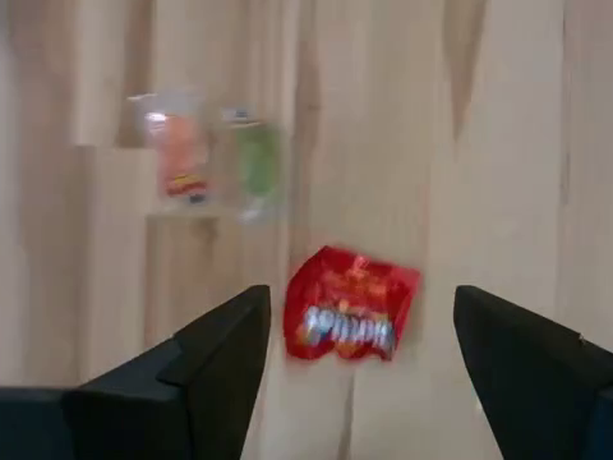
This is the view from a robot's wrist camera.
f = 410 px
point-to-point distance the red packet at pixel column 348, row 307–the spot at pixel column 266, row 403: 0.08 m
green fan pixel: no green fan visible
